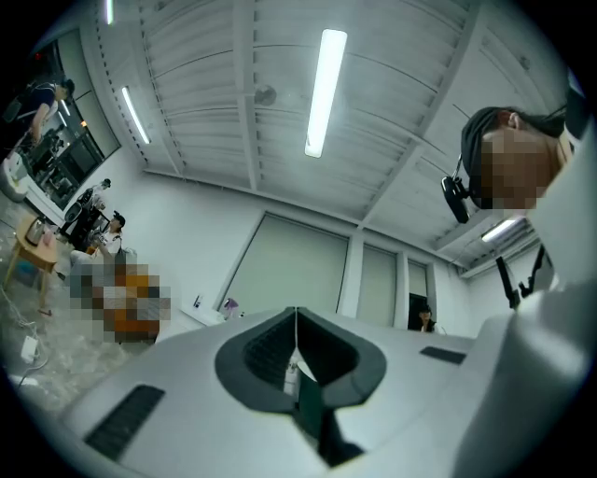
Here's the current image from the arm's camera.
| the surface at 396,215 camera range (cm) | 199 |
| depth reading for the surface at 389,212 (cm) | 200 |
| additional distance the surface at 269,176 beyond the surface at 216,254 (cm) | 32 |
| range delta the surface at 225,211 minus the surface at 373,151 (cm) | 83 |
| the surface at 293,188 observed depth (cm) | 221 |
| point-to-point distance the surface at 269,176–the surface at 396,215 (cm) | 218 |
